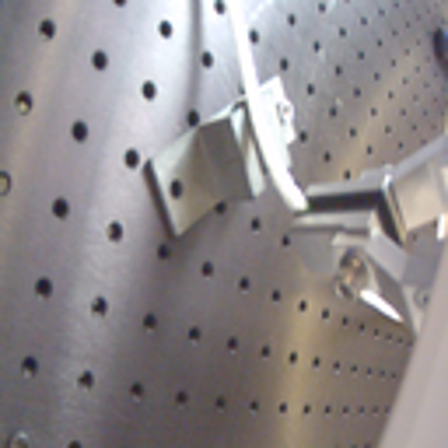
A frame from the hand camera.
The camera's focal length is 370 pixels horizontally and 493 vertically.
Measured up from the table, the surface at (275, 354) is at 0 mm.
